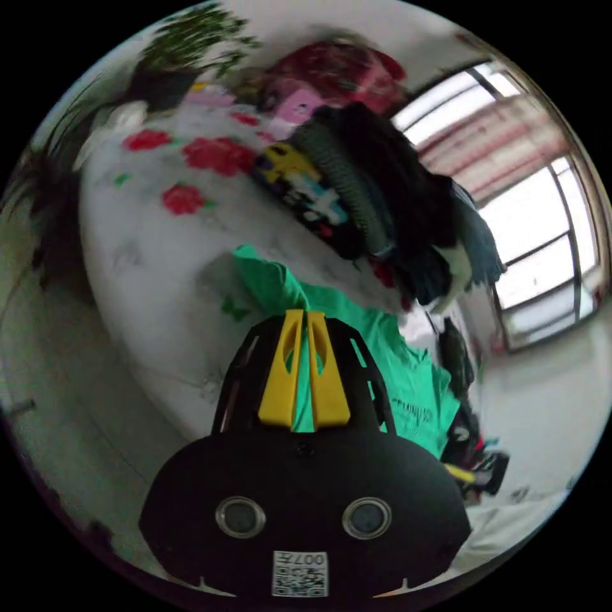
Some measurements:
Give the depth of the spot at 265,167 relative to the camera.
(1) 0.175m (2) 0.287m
2
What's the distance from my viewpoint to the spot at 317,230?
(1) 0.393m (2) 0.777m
1
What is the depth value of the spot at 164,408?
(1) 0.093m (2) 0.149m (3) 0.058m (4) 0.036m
2
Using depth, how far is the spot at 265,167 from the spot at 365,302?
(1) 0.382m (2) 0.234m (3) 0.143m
1
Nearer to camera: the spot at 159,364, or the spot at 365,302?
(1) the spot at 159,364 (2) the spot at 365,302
1
